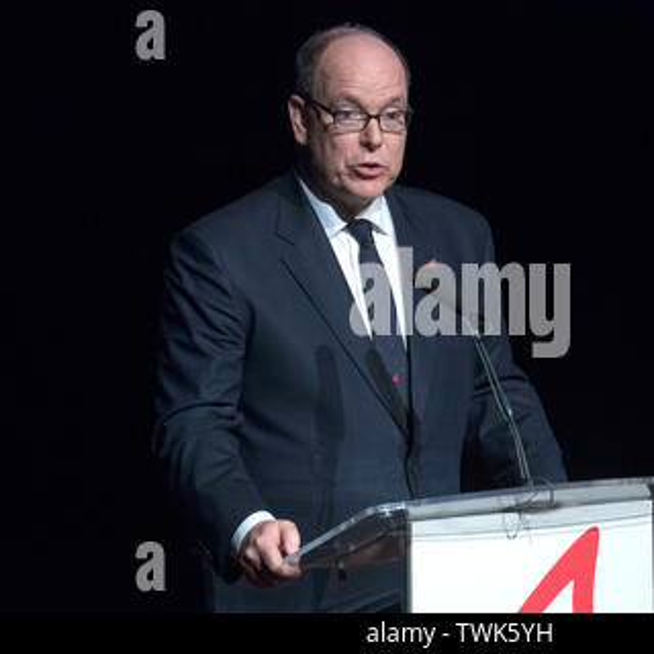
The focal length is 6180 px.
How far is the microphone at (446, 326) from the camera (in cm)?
772.5
